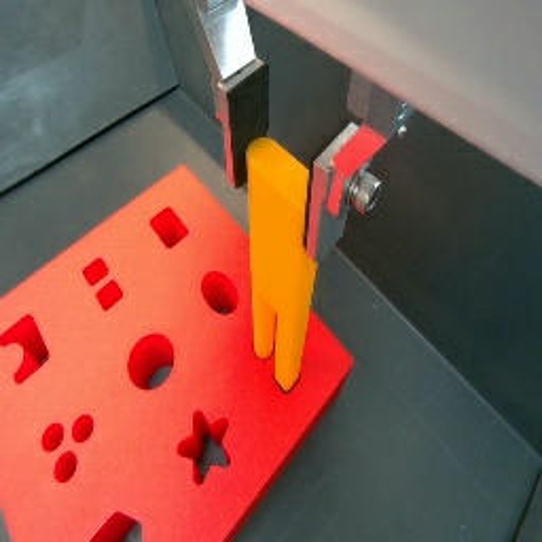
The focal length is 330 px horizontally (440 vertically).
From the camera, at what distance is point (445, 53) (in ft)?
0.199

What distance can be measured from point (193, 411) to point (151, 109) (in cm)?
35.7

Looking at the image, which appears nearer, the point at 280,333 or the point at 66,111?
the point at 280,333

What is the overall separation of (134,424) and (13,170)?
31.4cm

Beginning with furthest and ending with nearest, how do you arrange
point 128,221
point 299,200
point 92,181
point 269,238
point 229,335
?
1. point 92,181
2. point 128,221
3. point 229,335
4. point 269,238
5. point 299,200

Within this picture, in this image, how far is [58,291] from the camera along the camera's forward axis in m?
0.279

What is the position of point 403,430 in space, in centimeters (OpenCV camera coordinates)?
(12.1, 10.5, 28.6)

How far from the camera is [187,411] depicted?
24.0 cm

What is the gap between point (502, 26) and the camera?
0.054 m

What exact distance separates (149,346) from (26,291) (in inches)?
4.45

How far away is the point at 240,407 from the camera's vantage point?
242 mm

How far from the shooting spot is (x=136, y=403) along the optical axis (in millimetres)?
241

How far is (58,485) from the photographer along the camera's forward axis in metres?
0.216

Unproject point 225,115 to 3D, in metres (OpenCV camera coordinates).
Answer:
(-0.016, -0.048, 0.137)

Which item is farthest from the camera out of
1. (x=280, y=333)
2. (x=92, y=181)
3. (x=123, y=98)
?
(x=123, y=98)

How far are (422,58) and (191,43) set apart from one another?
42.9cm

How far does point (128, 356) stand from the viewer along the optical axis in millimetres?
256

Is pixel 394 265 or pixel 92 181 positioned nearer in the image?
pixel 394 265

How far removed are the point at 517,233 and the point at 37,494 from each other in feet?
1.183

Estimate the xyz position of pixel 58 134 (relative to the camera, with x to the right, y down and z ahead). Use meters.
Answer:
(-0.263, -0.130, 0.416)

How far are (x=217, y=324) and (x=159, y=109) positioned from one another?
308 mm

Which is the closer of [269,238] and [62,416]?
[269,238]

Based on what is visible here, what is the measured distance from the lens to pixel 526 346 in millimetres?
262
